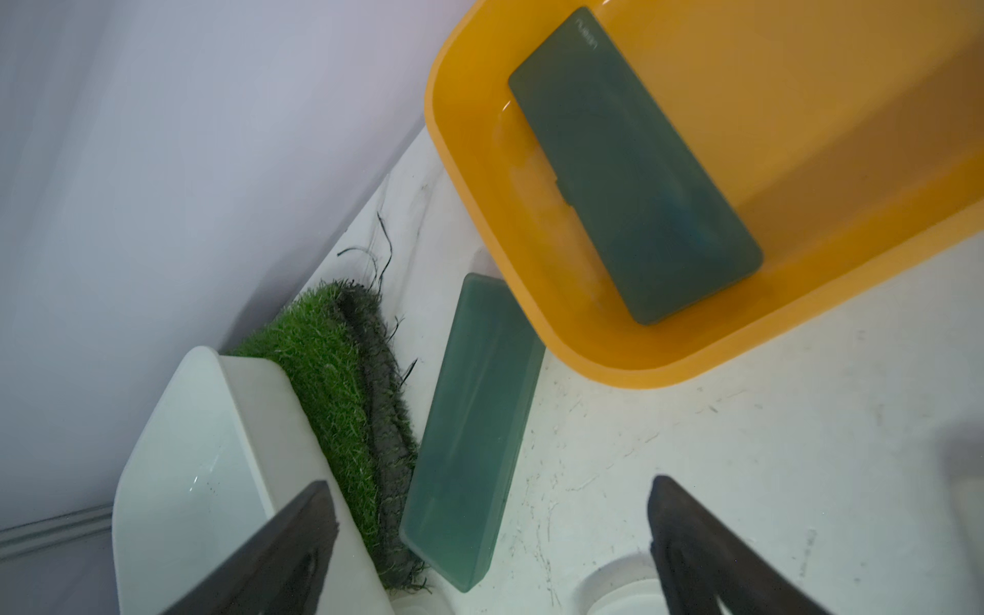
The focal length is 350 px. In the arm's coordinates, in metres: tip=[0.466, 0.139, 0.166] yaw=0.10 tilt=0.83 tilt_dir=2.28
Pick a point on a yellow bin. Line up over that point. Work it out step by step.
Yellow bin: pixel (821, 101)
Spot straight below the gripper: (612, 425)
Error right in the image: about 0.120 m
Error up in the image: about 0.164 m
Image right, in the arm's axes = (cos(yaw), sin(yaw)) = (cos(0.10), sin(0.10)) = (0.995, 0.100)
Image up, in the arm's axes = (-sin(yaw), cos(yaw)) = (-0.100, 0.995)
Move = error right * image right + error up * image up = 0.120 * (0.995, 0.100) + 0.164 * (-0.100, 0.995) = (0.103, 0.175) m
Target = tip + move = (0.466, 0.139) + (0.103, 0.175) = (0.569, 0.314) m
Distance to move = sqrt(0.103^2 + 0.175^2) = 0.203 m
Lined up before moving (within 0.02 m)? 0.203 >= 0.02, so no
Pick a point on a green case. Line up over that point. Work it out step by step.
Green case: pixel (674, 244)
Spot straight below the gripper: (612, 425)
Error right in the image: about 0.046 m
Error up in the image: about 0.095 m
Image right, in the arm's axes = (cos(yaw), sin(yaw)) = (cos(0.10), sin(0.10)) = (0.995, 0.100)
Image up, in the arm's axes = (-sin(yaw), cos(yaw)) = (-0.100, 0.995)
Move = error right * image right + error up * image up = 0.046 * (0.995, 0.100) + 0.095 * (-0.100, 0.995) = (0.036, 0.099) m
Target = tip + move = (0.466, 0.139) + (0.036, 0.099) = (0.502, 0.238) m
Distance to move = sqrt(0.036^2 + 0.099^2) = 0.105 m
Lined up before moving (within 0.02 m)? 0.105 >= 0.02, so no
